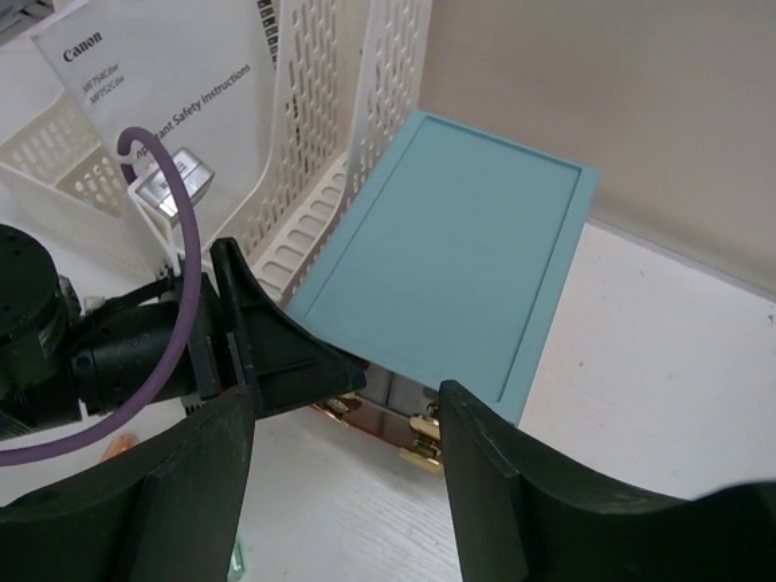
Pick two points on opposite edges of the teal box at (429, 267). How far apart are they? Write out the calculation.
Actual span ≈ 15.9 cm
Edges: (334, 234), (553, 311)
Apparent span = √((553 - 334)² + (311 - 234)²) = 232 px
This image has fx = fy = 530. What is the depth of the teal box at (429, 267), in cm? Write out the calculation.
Depth = focal length × actual span / apparent span = 530 × 15.9 / 232 = 36.3 cm
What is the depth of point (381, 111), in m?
0.443
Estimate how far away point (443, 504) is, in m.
0.431
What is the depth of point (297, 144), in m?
0.503
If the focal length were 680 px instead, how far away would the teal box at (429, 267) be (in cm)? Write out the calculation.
Depth = focal length × actual span / apparent span = 680 × 15.9 / 232 = 46.6 cm
